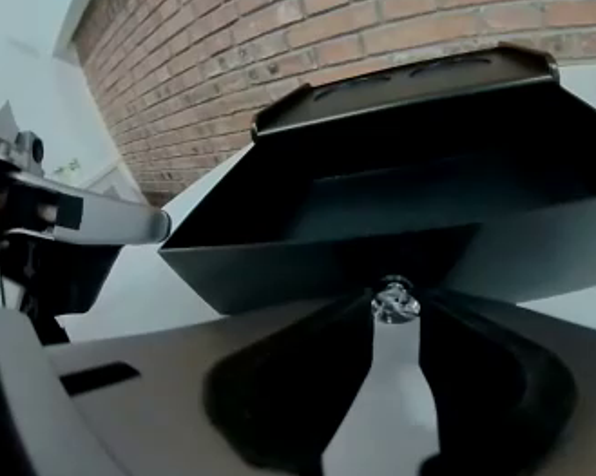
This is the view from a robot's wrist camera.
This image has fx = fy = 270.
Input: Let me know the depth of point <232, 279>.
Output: 15.7 cm, roughly.
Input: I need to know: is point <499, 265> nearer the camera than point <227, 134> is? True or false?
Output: True
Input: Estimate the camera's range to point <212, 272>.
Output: 16.0 cm or so.
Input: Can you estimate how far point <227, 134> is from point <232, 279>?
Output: Estimated: 83.8 cm.
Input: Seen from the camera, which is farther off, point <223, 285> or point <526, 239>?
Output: That would be point <223, 285>.
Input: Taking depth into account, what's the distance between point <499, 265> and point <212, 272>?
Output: That's roughly 14.3 cm.
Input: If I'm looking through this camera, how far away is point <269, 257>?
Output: It's about 13.7 cm away.
